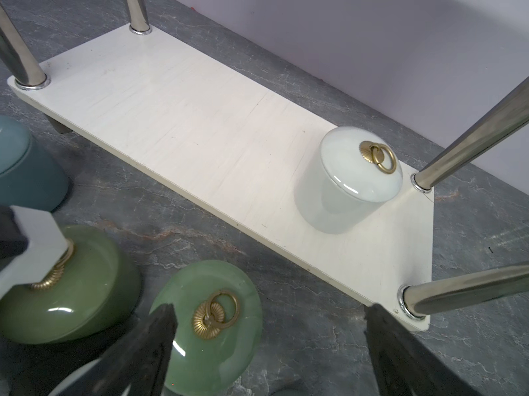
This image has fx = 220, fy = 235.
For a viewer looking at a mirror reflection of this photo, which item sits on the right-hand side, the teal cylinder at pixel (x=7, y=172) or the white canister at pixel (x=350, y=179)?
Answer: The teal cylinder
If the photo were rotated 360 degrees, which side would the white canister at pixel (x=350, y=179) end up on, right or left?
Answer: Right
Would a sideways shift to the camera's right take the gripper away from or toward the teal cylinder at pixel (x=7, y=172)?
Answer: Away from
